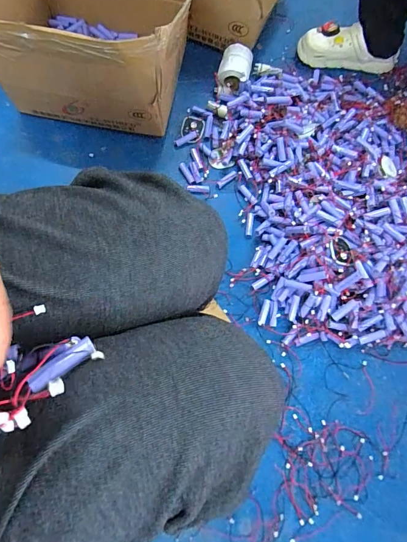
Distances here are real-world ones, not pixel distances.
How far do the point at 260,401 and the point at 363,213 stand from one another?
0.570m

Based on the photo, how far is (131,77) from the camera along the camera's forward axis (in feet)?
1.812

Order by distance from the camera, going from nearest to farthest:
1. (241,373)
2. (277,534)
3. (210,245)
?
(241,373)
(210,245)
(277,534)

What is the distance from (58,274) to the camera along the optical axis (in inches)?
9.58

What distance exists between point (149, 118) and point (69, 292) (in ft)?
1.725

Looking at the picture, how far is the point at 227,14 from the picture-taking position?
0.694 metres

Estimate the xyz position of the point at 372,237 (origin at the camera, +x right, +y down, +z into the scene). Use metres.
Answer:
(0.315, -0.069, 0.679)

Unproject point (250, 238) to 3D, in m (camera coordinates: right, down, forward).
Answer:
(0.095, -0.072, 0.726)

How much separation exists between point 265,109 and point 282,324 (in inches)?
17.92

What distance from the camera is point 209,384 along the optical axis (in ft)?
0.770

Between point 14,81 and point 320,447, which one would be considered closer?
point 14,81

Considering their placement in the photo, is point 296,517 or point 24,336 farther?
point 296,517

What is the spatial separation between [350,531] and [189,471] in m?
0.605

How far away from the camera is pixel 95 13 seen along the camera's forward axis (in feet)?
2.331

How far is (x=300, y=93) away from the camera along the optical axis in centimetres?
76.1

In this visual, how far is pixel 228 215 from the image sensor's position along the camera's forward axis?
0.747 m

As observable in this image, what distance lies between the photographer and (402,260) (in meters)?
0.684

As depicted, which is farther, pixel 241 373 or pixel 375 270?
pixel 375 270

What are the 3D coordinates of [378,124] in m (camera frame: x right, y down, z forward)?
(0.398, -0.341, 0.791)

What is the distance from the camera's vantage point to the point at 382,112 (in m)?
0.792

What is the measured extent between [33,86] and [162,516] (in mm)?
683

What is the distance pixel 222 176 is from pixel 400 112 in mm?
455

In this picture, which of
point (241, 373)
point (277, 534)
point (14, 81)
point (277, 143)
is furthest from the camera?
point (277, 143)
